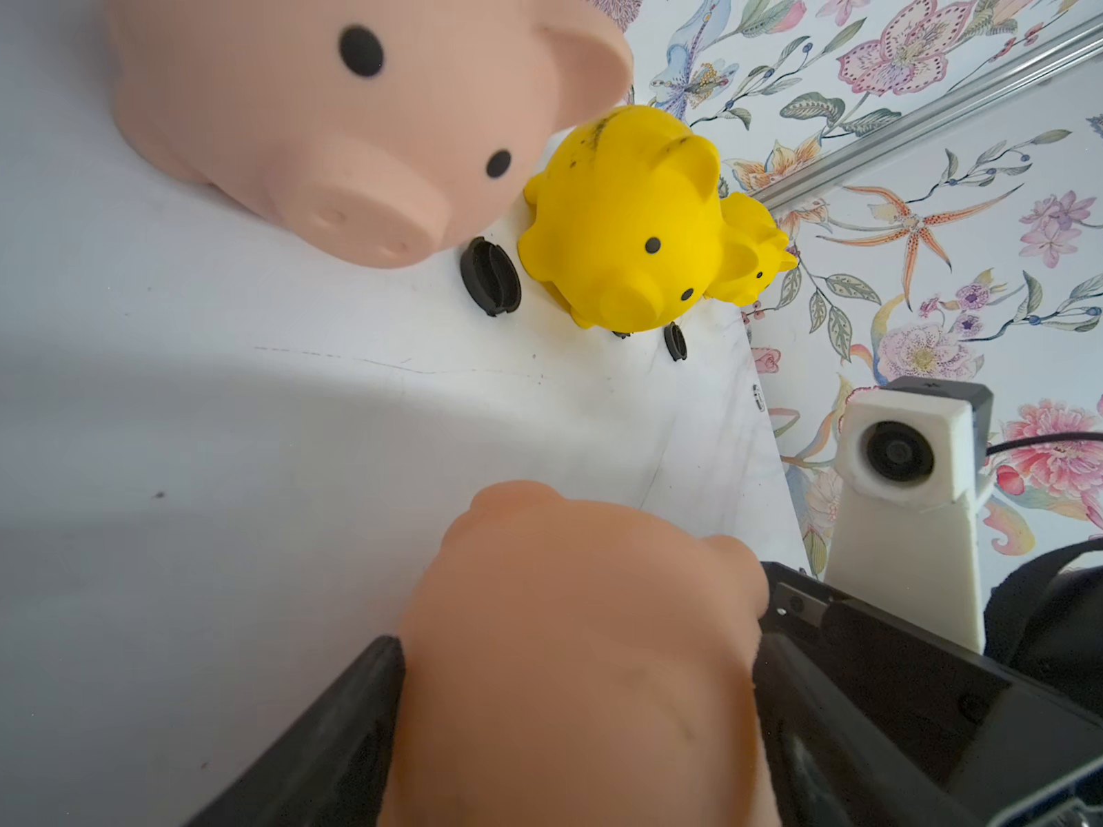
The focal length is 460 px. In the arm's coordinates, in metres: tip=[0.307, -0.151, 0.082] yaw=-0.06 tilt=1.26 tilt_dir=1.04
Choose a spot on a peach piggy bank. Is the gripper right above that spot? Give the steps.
Peach piggy bank: pixel (369, 118)
Spot straight below the gripper: (582, 665)
Gap right in the image: about -0.070 m
Gap up in the image: about 0.086 m
Image right, in the arm's axes = (cos(yaw), sin(yaw)) = (cos(-0.06), sin(-0.06)) = (0.998, -0.060)
Image up, in the arm's axes = (-sin(yaw), cos(yaw)) = (0.060, 0.998)
Move = gap right * image right + gap up * image up = -0.070 * (0.998, -0.060) + 0.086 * (0.060, 0.998) = (-0.065, 0.090) m
New position = tip + move = (0.307, -0.151) + (-0.065, 0.090) = (0.242, -0.061) m
Length of the move = sqrt((-0.065)^2 + 0.090^2) = 0.111 m
Lined up (within 0.02 m)? 0.111 >= 0.02, so no
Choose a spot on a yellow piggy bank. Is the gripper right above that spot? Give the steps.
Yellow piggy bank: pixel (626, 245)
Spot straight below the gripper: (582, 665)
Gap right in the image: about 0.045 m
Gap up in the image: about 0.163 m
Image right, in the arm's axes = (cos(yaw), sin(yaw)) = (cos(-0.06), sin(-0.06)) = (0.998, -0.060)
Image up, in the arm's axes = (-sin(yaw), cos(yaw)) = (0.060, 0.998)
Move = gap right * image right + gap up * image up = 0.045 * (0.998, -0.060) + 0.163 * (0.060, 0.998) = (0.055, 0.160) m
New position = tip + move = (0.307, -0.151) + (0.055, 0.160) = (0.362, 0.009) m
Length of the move = sqrt(0.055^2 + 0.160^2) = 0.169 m
Lined up (within 0.02 m)? 0.169 >= 0.02, so no
